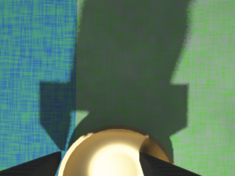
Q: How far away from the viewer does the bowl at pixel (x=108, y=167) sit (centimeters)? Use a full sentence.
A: Relative to the camera, the bowl at pixel (x=108, y=167) sits at a depth of 15.2 cm.
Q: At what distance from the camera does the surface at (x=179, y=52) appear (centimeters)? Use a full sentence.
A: The range from the camera to the surface at (x=179, y=52) is 15.9 cm.
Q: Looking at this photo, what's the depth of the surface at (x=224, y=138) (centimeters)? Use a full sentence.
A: From the viewpoint of this photo, the surface at (x=224, y=138) is 16.1 cm away.
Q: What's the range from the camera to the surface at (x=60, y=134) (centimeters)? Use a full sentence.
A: The surface at (x=60, y=134) is at a depth of 15.4 cm.
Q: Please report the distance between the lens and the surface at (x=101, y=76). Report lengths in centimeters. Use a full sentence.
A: The estimated depth of the surface at (x=101, y=76) from the camera is 15.6 cm.
